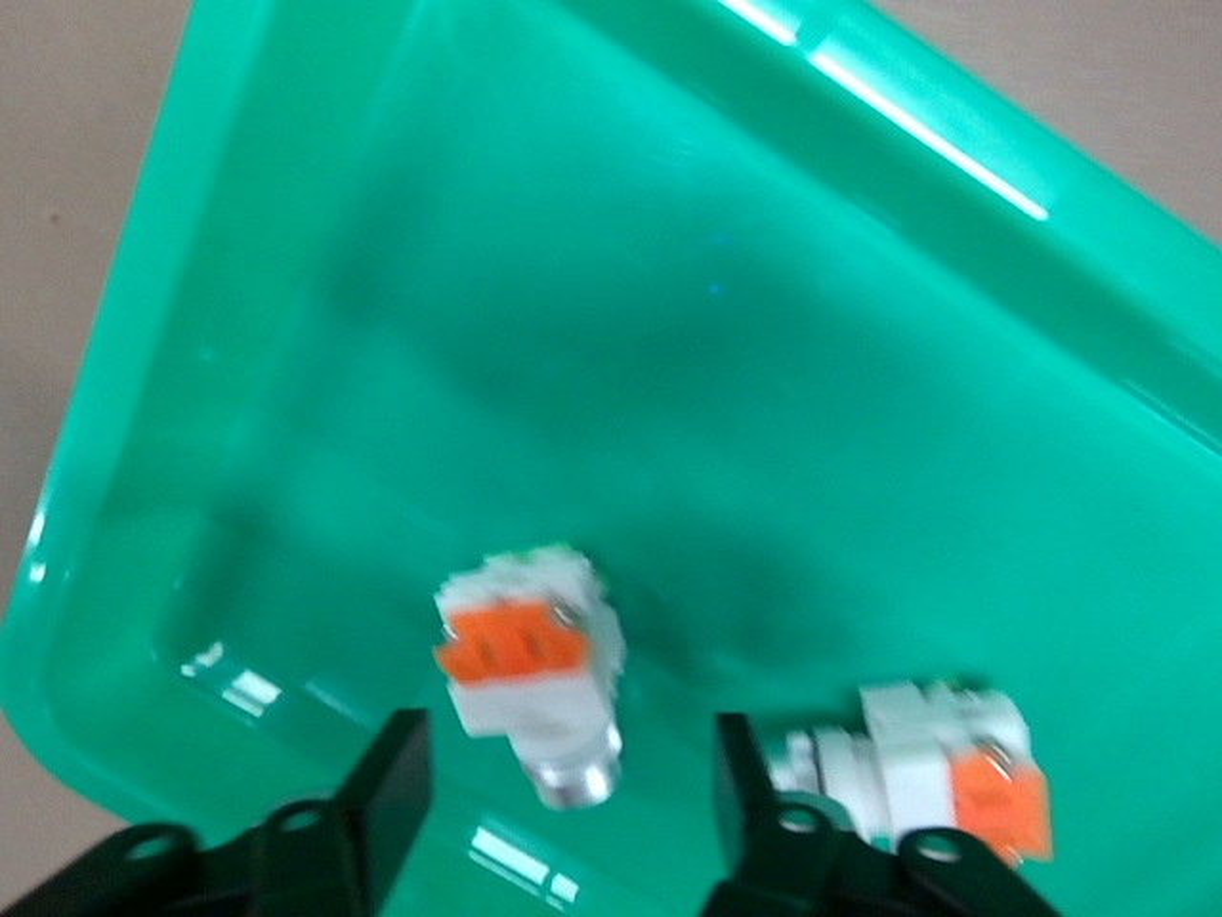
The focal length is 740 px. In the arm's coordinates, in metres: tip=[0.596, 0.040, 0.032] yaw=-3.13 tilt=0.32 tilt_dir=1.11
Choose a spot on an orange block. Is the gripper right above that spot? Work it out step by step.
Orange block: pixel (510, 639)
Spot straight below the gripper: (577, 721)
Error right in the picture ≈ -0.016 m
Error up in the picture ≈ 0.020 m
Picture right, in the arm's axes = (cos(yaw), sin(yaw)) = (cos(-3.13), sin(-3.13)) = (-1.000, -0.012)
Picture up, in the arm's axes = (-sin(yaw), cos(yaw)) = (0.012, -1.000)
Move = error right × picture right + error up × picture up = -0.016 × (-1.000, -0.012) + 0.020 × (0.012, -1.000) = (0.016, -0.020) m
New position = tip + move = (0.596, 0.040) + (0.016, -0.020) = (0.612, 0.020) m
Length of the move = √(0.016² + (-0.020)²) = 0.026 m
Lined up (within 0.02 m)? 0.026 ≥ 0.02, so no
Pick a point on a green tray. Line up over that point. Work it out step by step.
Green tray: pixel (711, 295)
Spot straight below the gripper: (577, 721)
Error right in the picture ≈ 0.027 m
Error up in the picture ≈ 0.093 m
Picture right, in the arm's axes = (cos(yaw), sin(yaw)) = (cos(-3.13), sin(-3.13)) = (-1.000, -0.012)
Picture up, in the arm's axes = (-sin(yaw), cos(yaw)) = (0.012, -1.000)
Move = error right × picture right + error up × picture up = 0.027 × (-1.000, -0.012) + 0.093 × (0.012, -1.000) = (-0.026, -0.093) m
New position = tip + move = (0.596, 0.040) + (-0.026, -0.093) = (0.570, -0.053) m
Length of the move = √((-0.026)² + (-0.093)²) = 0.097 m
Lined up to begin with (within 0.02 m)? 0.097 ≥ 0.02, so no
